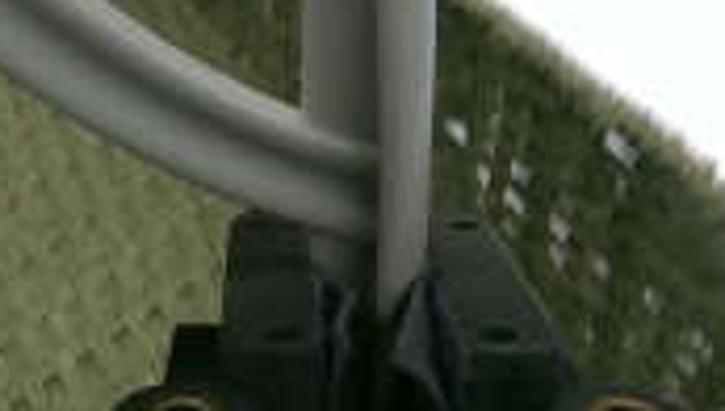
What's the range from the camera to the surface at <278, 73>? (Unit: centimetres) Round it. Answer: 33 cm
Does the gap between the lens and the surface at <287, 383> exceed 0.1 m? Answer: no
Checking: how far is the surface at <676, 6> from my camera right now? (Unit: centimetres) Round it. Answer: 36 cm
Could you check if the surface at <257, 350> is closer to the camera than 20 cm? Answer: yes
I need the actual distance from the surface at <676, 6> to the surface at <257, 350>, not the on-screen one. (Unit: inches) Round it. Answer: 13 in
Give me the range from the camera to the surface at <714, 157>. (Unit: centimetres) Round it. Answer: 32 cm
